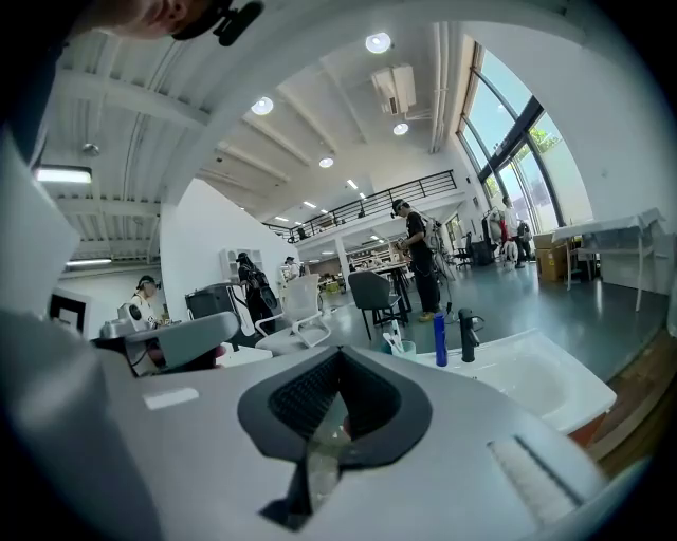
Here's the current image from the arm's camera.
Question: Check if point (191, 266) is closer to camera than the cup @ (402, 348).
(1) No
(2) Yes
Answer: 1

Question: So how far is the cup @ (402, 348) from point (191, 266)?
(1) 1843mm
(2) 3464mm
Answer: 2

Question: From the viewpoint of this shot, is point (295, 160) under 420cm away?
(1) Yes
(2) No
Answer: 2

